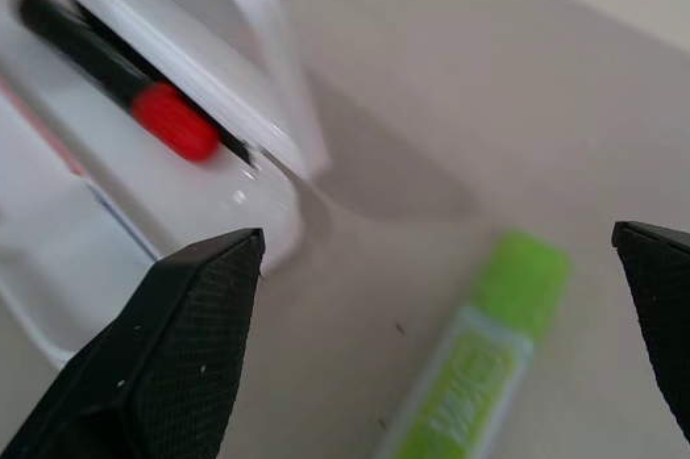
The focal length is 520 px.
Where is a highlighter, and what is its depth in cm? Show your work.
Position in the image: (472, 418)
Edges: (426, 369), (505, 414)
Apparent size = √((505 − 426)² + (414 − 369)²) = 91 px
Actual size ≈ 2.7 cm
Depth = focal length × actual size / apparent size = 520 × 2.7 / 91 = 15.4 cm
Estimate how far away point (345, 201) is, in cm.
19.7
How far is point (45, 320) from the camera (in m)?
0.163
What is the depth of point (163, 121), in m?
0.204
